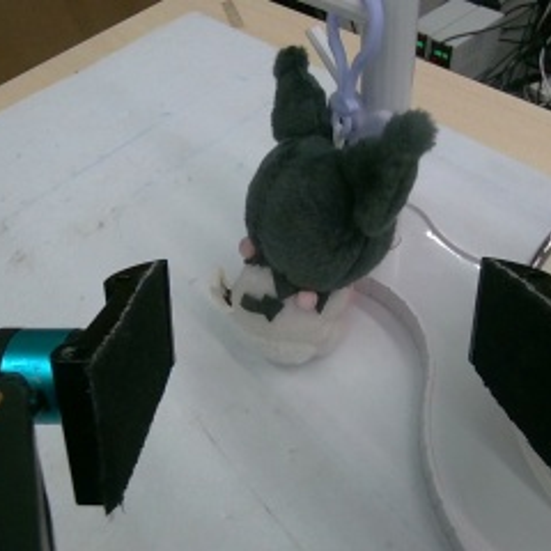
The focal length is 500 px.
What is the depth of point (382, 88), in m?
0.18
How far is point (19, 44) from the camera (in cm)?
162.0
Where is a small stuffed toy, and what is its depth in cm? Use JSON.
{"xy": [327, 191], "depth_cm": 17.6}
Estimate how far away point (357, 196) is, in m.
0.17
